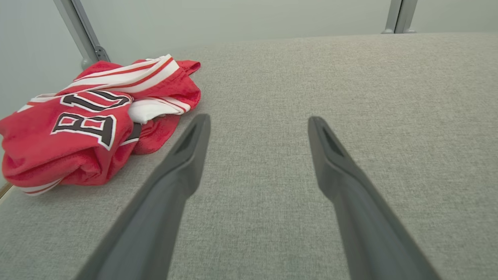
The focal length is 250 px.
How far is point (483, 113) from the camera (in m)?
0.23
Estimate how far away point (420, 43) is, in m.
0.37
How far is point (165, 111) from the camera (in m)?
0.24
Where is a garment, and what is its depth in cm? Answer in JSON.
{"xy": [74, 134], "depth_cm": 18.2}
